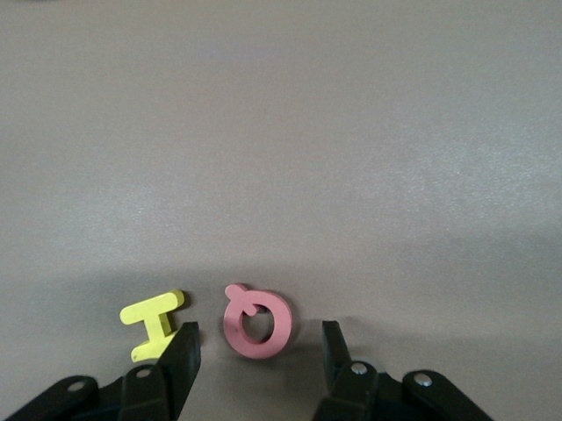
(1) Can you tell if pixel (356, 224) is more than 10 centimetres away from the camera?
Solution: yes
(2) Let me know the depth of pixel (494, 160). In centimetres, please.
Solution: 16.1 centimetres
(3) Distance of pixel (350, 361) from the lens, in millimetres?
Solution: 119 millimetres
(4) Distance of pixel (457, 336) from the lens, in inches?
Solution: 6.2 inches
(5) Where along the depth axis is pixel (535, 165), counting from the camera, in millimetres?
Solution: 159 millimetres
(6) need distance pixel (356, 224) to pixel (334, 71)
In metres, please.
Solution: 0.079 metres
